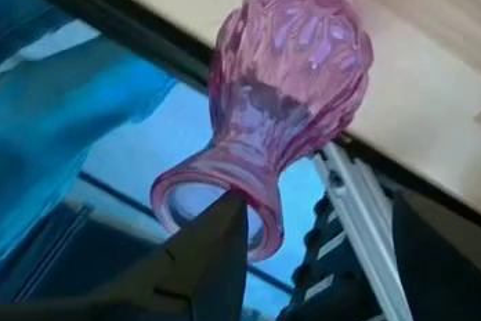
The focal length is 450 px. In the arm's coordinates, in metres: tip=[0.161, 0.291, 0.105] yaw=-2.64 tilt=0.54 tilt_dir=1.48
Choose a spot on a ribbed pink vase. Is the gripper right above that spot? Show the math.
Ribbed pink vase: pixel (293, 47)
Where the gripper would land: (371, 72)
Gap right in the picture ≈ -0.024 m
Gap up in the picture ≈ 0.011 m
Picture right, in the arm's axes = (cos(yaw), sin(yaw)) = (cos(-2.64), sin(-2.64)) = (-0.877, -0.481)
Picture up, in the arm's axes = (-sin(yaw), cos(yaw)) = (0.481, -0.877)
Move = gap right * picture right + gap up * picture up = -0.024 * (-0.877, -0.481) + 0.011 * (0.481, -0.877) = (0.026, 0.002) m
Target = tip + move = (0.161, 0.291) + (0.026, 0.002) = (0.187, 0.293) m
Distance to move = sqrt(0.026^2 + 0.002^2) = 0.026 m
Lined up (within 0.02 m)? 0.026 >= 0.02, so no
